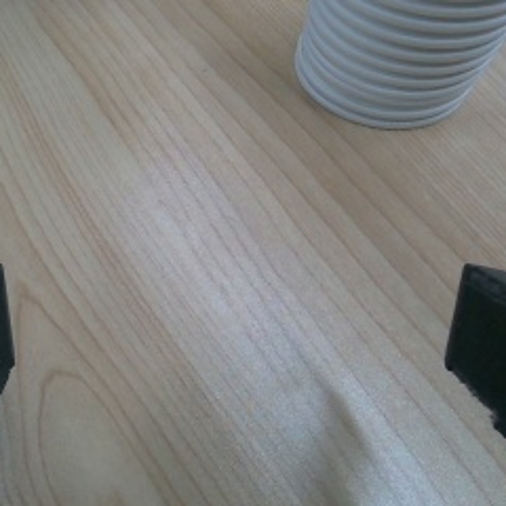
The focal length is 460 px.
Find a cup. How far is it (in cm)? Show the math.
Pixel: (393, 55)
Endpoints: (296, 64), (485, 64)
Size in pixels = 485 - 296 = 189 px
True size ~ 6.9 cm
Distance from the camera = focal length * true size / size in pixels = 460 * 6.9 / 189 = 16.8 cm
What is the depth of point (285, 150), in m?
0.176
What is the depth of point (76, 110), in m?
0.189
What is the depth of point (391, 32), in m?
0.147
